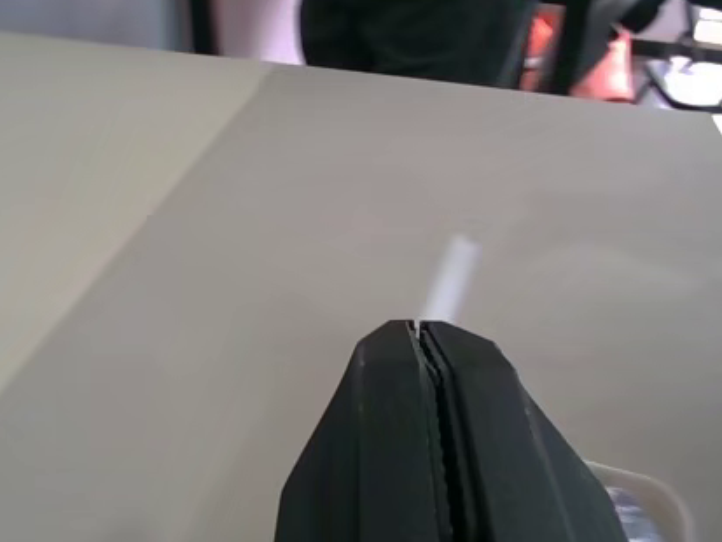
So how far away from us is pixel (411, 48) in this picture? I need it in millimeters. 889 millimeters
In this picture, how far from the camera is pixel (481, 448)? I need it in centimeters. 7 centimeters
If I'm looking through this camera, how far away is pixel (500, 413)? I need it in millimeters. 71 millimeters
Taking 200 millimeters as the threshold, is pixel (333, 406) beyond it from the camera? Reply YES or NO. NO
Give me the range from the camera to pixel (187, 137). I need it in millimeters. 516 millimeters
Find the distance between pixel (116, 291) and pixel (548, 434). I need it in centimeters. 31 centimeters
